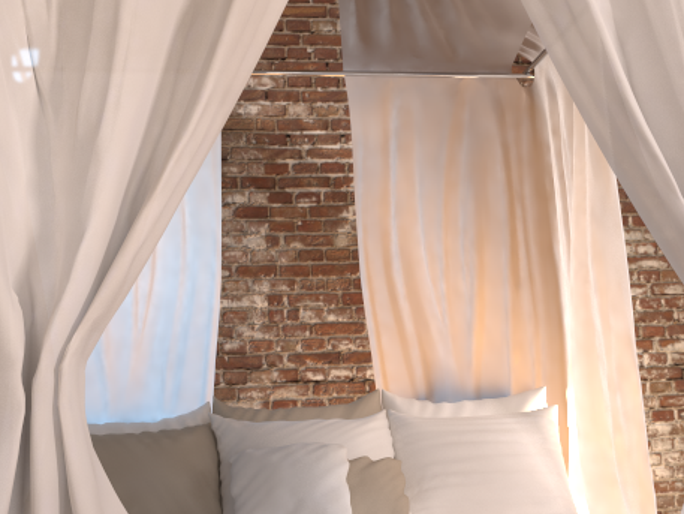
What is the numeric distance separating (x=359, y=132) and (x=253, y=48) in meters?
2.28

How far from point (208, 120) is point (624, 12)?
0.85 metres

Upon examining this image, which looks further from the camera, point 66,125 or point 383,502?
point 383,502

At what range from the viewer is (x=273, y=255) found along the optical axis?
5.93 metres

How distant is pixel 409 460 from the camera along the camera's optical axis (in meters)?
4.33

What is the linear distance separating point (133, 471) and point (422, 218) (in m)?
1.35

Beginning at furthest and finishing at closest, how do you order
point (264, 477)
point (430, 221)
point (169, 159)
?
point (430, 221)
point (264, 477)
point (169, 159)

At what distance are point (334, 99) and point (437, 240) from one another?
1.56 m

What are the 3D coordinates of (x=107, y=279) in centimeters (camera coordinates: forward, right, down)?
(231, -40, 4)

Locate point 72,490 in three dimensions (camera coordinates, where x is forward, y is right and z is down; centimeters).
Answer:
(225, -44, 39)

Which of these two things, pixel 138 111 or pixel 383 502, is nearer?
pixel 138 111

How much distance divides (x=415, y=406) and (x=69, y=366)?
241cm

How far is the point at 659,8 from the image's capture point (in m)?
2.54

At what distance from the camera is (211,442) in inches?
171

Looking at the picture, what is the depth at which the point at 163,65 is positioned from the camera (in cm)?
243

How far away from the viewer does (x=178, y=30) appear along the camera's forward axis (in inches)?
96.9

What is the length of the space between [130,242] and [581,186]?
7.42 feet

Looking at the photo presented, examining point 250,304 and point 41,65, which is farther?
point 250,304

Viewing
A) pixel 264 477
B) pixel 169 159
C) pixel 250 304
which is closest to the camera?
pixel 169 159

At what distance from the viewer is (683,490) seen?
19.8 ft

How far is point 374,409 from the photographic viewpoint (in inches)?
180

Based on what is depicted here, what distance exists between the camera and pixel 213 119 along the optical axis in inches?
95.3

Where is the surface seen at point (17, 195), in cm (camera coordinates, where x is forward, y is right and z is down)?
(236, -56, -11)
